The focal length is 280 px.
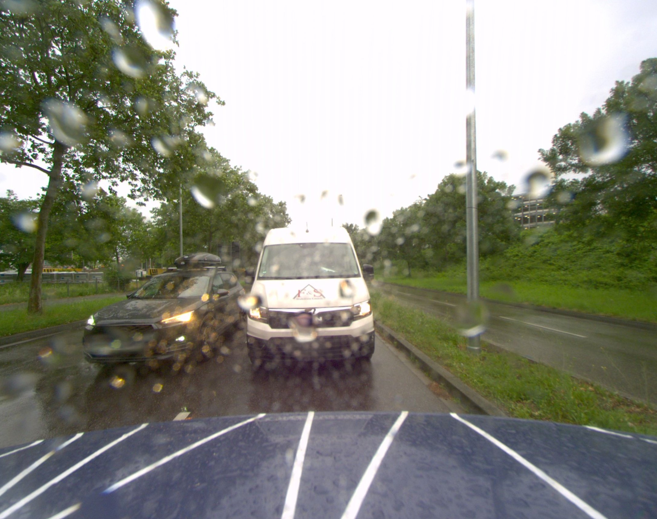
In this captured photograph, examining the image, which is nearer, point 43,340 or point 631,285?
point 43,340

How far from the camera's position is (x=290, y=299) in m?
4.09

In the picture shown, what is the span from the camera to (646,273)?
16.3 m

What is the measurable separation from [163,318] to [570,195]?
13805 millimetres

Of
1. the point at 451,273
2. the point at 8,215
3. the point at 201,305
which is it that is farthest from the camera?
the point at 451,273

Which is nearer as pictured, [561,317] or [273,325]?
[273,325]

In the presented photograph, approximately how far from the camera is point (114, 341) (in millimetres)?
3732

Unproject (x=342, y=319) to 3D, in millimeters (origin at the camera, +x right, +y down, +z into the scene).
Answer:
(178, 843, 3821)

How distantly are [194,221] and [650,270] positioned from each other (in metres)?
28.9

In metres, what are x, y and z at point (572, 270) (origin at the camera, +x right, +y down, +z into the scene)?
(17.61, 0.85, 21.34)

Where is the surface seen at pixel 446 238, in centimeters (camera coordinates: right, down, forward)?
(1024, -174, 2525)

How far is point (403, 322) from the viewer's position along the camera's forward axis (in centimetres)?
635

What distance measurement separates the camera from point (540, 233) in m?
31.5

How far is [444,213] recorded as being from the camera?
24992 mm

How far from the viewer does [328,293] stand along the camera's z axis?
4255mm

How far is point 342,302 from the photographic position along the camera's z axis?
13.3 feet

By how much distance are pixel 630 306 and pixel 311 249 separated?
1291 centimetres

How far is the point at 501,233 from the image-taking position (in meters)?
21.9

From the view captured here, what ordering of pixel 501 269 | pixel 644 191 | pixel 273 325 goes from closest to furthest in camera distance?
pixel 273 325 < pixel 644 191 < pixel 501 269

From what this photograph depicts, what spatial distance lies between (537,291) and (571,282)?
3.43m

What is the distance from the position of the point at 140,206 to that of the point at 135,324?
1098 centimetres

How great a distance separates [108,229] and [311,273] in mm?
12106
